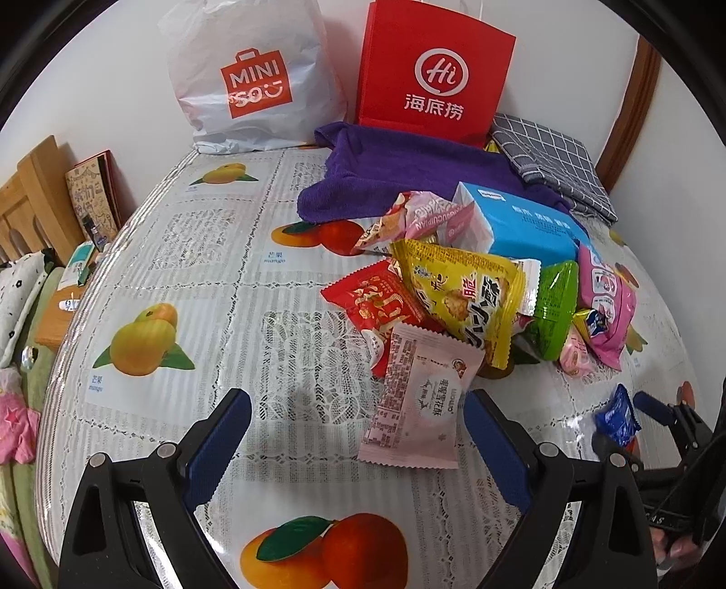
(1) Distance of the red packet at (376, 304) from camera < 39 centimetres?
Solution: Yes
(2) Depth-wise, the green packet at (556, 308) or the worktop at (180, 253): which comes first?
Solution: The green packet
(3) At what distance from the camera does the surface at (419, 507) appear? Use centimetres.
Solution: 12.1 centimetres
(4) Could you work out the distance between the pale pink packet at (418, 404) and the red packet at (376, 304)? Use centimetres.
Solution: 6.5 centimetres
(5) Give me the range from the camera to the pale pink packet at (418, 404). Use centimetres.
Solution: 13.7 centimetres
